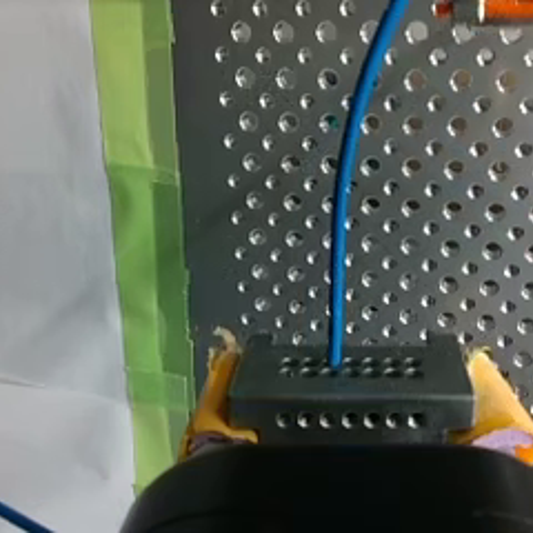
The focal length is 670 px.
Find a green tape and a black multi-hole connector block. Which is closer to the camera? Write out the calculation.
Green tape: at (143, 149), depth ≈ 34.1 cm
Black multi-hole connector block: at (394, 398), depth ≈ 11.0 cm
Compare the depths: 11.0 < 34.1
Answer: black multi-hole connector block
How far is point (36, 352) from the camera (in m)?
0.422
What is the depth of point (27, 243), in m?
0.388
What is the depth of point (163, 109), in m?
0.329
